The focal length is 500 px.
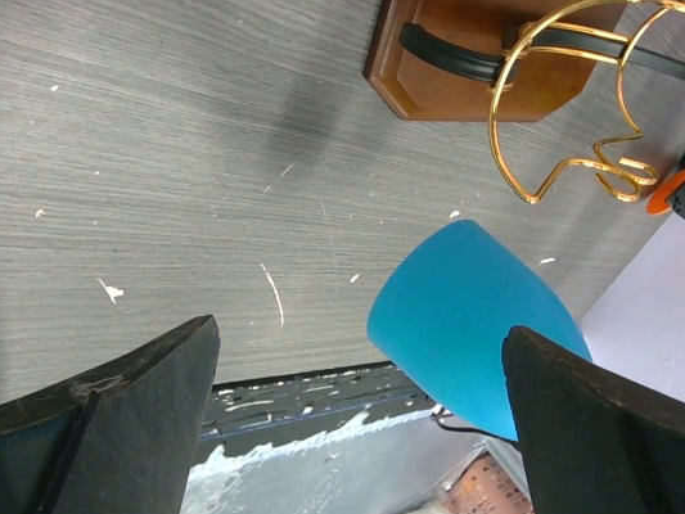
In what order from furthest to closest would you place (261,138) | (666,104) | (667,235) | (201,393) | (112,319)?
(667,235) > (666,104) > (112,319) > (261,138) > (201,393)

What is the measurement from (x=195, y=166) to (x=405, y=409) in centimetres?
48.8

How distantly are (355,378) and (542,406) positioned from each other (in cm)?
44.1

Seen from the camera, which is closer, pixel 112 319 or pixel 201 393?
pixel 201 393

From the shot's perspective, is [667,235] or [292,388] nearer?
[292,388]

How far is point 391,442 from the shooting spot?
2.363 ft

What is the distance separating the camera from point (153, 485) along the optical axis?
0.343ft

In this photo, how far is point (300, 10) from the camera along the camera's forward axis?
257 millimetres

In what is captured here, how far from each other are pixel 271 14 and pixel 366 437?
546 mm

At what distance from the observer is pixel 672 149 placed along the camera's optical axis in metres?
0.605

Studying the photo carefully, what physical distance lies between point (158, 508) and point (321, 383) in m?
0.413

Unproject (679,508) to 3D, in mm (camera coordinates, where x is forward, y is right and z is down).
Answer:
(63, 45, 33)

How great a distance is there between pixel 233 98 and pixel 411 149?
143mm

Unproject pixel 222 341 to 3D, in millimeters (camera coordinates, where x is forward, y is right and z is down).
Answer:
(389, -91, 65)

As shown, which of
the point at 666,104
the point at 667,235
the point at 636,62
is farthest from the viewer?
the point at 667,235

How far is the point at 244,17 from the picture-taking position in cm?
24.5

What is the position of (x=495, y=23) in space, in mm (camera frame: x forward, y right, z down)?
(308, 94, -144)

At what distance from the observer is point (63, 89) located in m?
0.226

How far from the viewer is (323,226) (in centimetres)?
36.7

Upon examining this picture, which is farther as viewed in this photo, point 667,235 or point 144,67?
point 667,235

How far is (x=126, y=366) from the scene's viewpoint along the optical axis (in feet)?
0.333

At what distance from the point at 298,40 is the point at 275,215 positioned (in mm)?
113

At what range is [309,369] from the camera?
48.1cm
